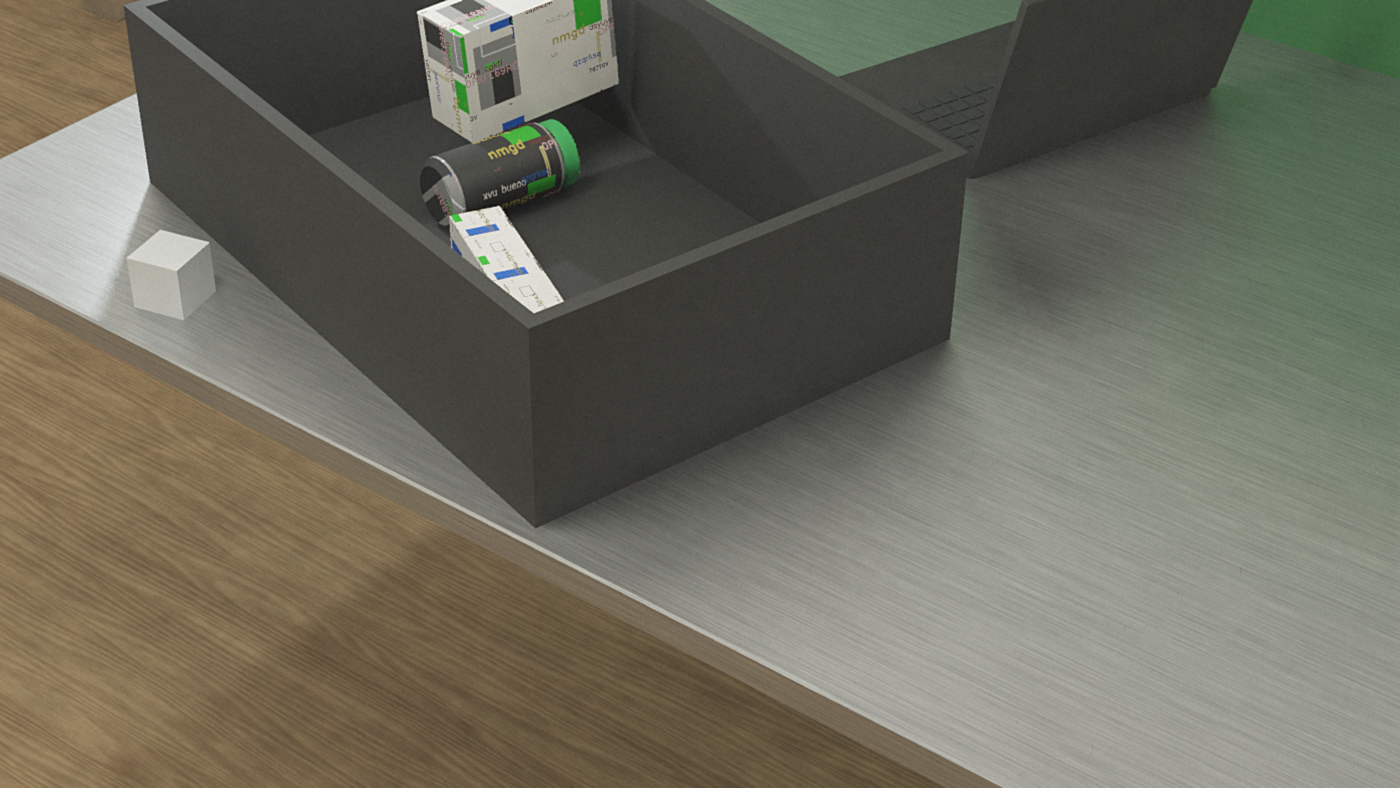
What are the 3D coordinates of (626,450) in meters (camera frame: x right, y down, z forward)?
(-0.053, 0.040, 1.559)

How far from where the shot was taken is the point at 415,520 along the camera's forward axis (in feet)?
8.861

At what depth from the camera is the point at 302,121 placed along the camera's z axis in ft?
6.476

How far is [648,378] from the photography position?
153.7cm

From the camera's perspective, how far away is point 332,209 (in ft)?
5.331

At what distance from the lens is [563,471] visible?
5.013ft

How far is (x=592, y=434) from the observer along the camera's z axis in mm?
1528

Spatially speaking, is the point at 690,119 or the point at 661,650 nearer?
the point at 690,119

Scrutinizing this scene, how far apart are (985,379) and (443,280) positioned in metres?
0.444

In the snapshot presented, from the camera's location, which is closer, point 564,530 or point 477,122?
point 564,530

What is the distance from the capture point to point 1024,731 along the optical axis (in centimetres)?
138.2

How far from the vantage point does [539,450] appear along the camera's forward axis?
1.502 metres

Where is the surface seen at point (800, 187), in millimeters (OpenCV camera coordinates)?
(83, -171, 1808)

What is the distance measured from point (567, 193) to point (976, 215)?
357 mm

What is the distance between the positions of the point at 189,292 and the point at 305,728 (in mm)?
801

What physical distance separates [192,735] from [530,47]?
3.137ft
